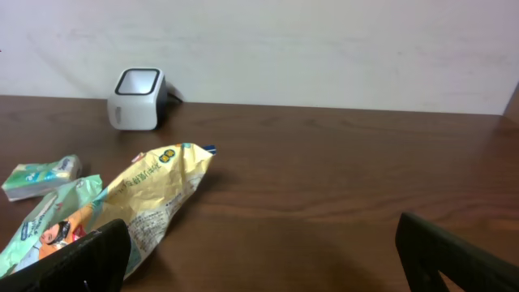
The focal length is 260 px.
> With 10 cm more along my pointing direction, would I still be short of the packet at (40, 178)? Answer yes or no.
yes
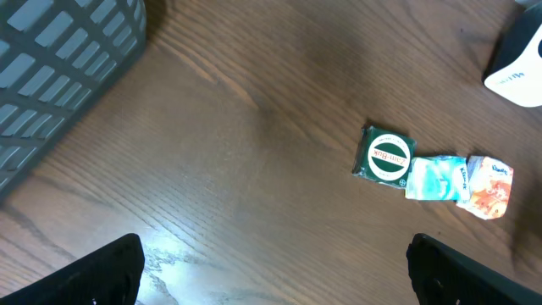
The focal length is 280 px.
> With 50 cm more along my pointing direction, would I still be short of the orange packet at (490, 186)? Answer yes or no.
no
